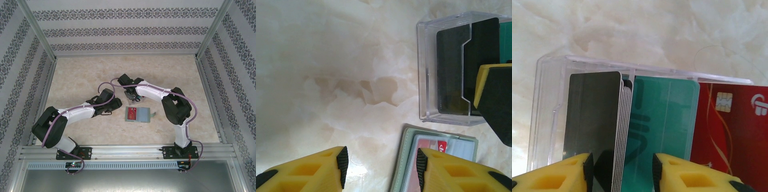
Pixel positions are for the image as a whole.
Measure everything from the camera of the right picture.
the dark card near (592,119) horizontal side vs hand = left
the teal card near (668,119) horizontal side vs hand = right
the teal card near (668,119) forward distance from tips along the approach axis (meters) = 0.006
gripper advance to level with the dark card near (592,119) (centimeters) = 1.1
